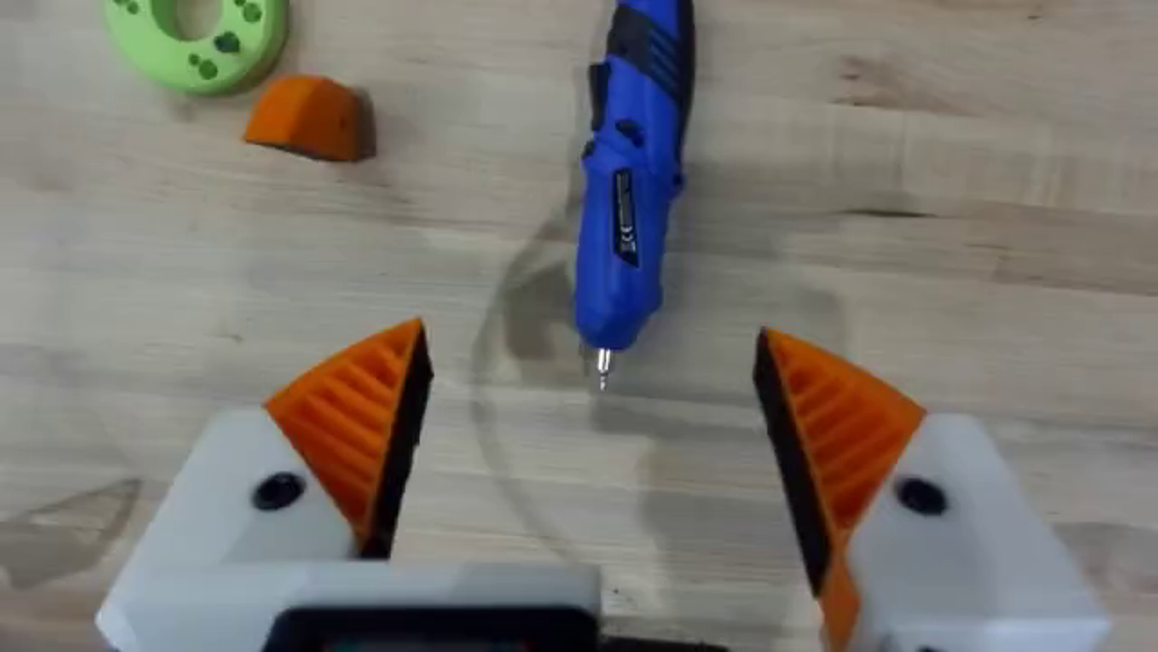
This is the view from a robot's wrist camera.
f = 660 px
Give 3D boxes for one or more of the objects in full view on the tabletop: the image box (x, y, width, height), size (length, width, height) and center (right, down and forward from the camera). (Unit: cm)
1. orange plastic block: [244, 76, 121, 85]; [3.8, 2.6, 8.8]; [-13.0, -10.3, 33.1] cm

